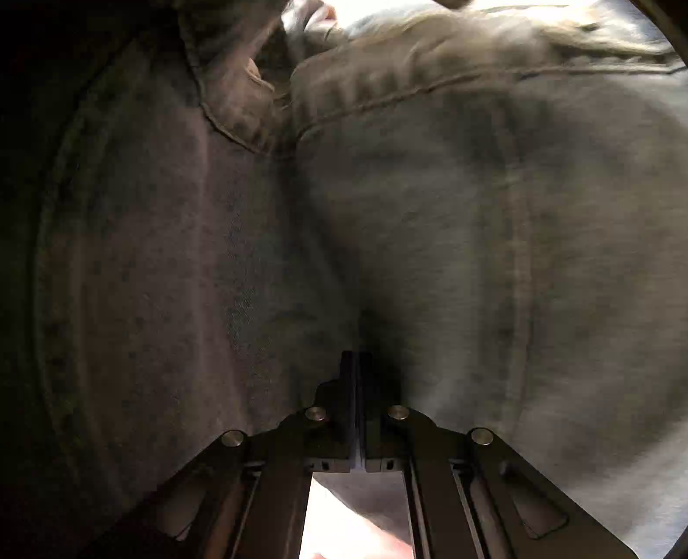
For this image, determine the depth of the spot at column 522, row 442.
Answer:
approx. 7.9 centimetres
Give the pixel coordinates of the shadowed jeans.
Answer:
column 476, row 236
